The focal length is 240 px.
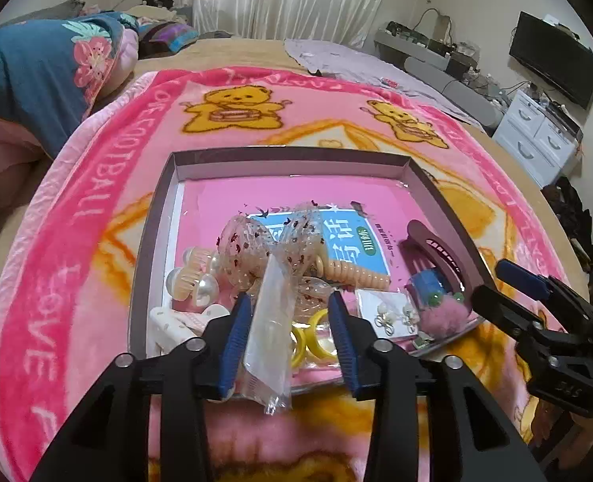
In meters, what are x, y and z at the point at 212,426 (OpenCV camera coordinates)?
(-0.053, 0.121, 0.117)

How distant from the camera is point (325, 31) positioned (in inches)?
74.14

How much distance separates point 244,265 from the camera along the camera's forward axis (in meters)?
0.16

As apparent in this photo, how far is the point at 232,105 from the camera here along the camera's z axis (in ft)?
1.27

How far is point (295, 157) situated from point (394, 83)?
2.350 feet

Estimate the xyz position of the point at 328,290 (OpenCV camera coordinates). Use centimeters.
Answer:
(2.4, 3.7, 17.6)

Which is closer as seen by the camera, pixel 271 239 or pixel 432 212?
pixel 271 239

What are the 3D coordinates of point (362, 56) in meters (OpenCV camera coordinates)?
(0.423, -1.143, 1.157)

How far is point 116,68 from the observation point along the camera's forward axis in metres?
0.35

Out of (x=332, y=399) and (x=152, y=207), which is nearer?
(x=332, y=399)

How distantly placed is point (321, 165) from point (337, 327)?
22.5cm

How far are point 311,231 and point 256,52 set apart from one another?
1006 mm

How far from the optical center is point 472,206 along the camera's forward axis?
327mm

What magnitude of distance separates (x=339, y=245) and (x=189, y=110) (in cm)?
35.7

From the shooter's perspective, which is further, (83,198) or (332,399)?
(83,198)

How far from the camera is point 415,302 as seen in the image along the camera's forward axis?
20.0 cm

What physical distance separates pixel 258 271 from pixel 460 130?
29.74 inches

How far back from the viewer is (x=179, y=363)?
0.07 metres

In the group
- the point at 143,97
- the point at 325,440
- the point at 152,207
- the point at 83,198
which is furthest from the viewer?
the point at 143,97

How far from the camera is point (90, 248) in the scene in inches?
7.10

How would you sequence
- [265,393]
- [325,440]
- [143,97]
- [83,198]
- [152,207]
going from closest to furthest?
1. [265,393]
2. [325,440]
3. [152,207]
4. [83,198]
5. [143,97]

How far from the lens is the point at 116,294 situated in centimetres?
16.1

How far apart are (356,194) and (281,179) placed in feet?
0.29
